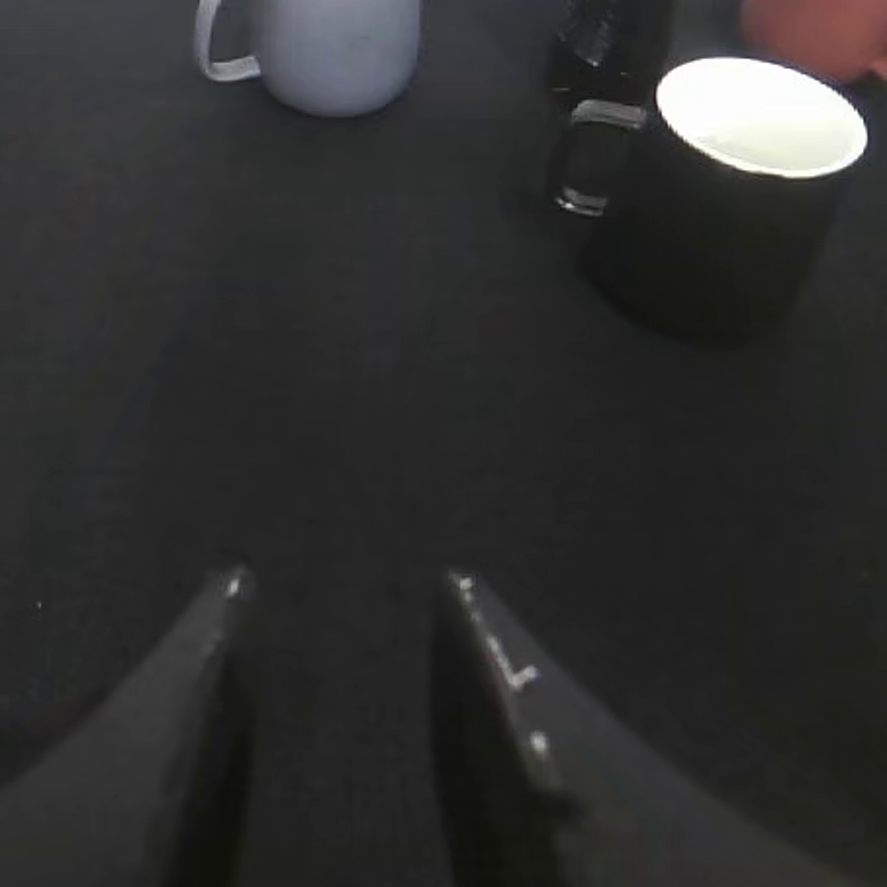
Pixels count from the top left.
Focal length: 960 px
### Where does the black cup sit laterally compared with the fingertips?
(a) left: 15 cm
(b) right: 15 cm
(b) right: 15 cm

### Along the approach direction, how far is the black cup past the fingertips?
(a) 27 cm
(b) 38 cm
(a) 27 cm

